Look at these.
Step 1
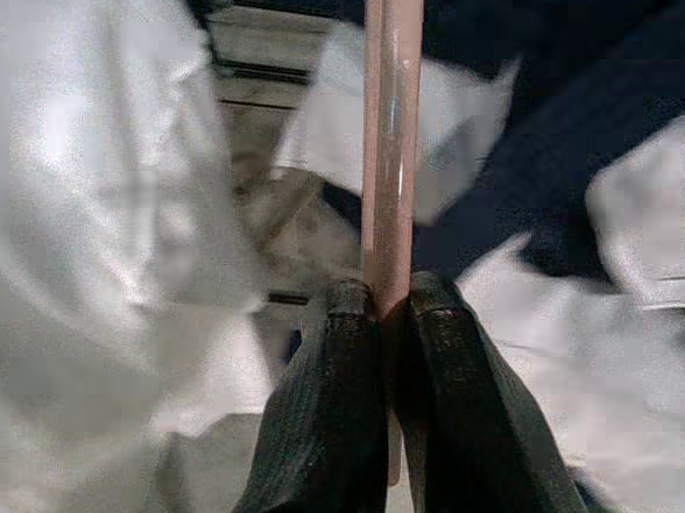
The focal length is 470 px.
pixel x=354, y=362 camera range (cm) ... 6.5
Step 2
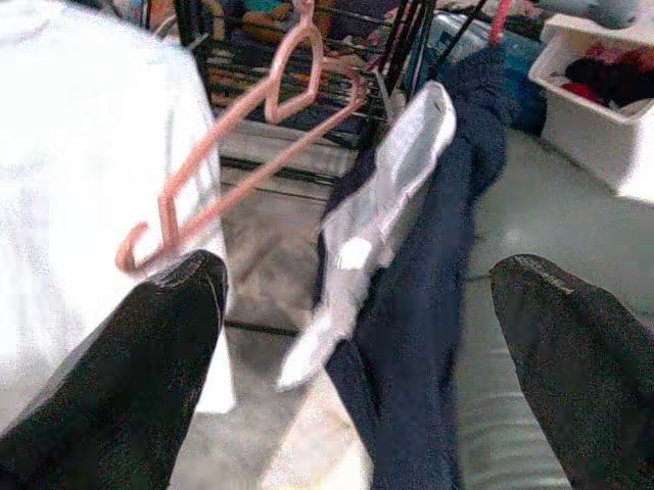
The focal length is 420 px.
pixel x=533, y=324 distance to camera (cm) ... 8.4
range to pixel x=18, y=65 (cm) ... 31.0
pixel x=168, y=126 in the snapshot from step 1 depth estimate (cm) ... 33.3
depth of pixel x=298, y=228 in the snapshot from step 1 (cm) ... 99.9
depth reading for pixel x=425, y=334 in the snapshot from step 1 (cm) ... 7.0
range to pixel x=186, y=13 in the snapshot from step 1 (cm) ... 31.7
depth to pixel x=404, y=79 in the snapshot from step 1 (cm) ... 7.7
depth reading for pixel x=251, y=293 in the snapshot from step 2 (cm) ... 110.2
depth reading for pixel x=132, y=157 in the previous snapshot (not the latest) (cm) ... 32.5
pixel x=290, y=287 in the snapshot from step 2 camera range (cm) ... 113.7
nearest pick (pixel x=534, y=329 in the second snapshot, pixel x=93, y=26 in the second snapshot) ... pixel x=534, y=329 in the second snapshot
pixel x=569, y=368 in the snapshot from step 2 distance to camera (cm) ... 7.3
